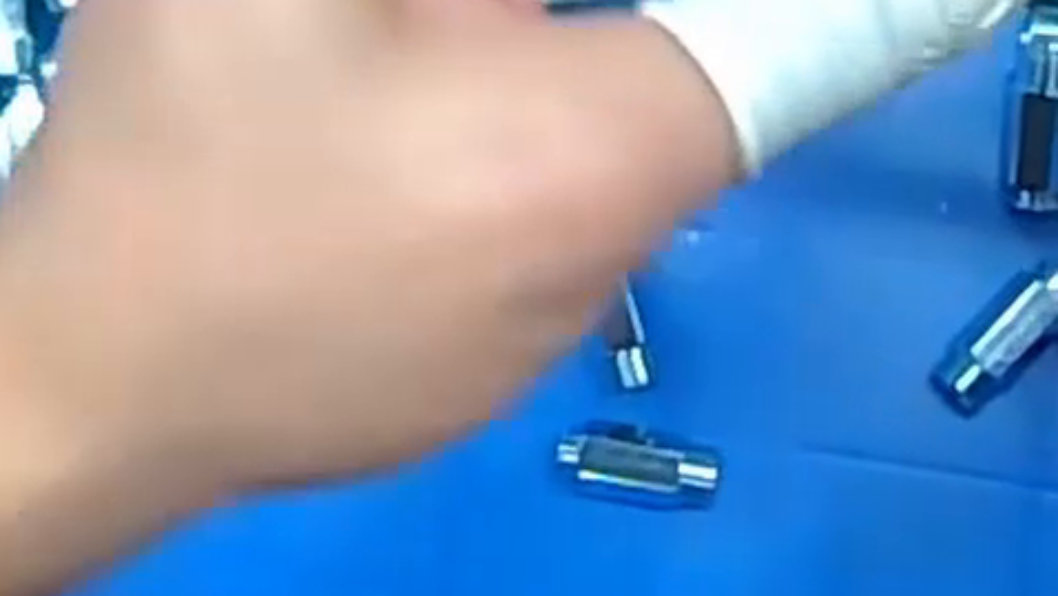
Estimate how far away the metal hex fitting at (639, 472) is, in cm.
28.7
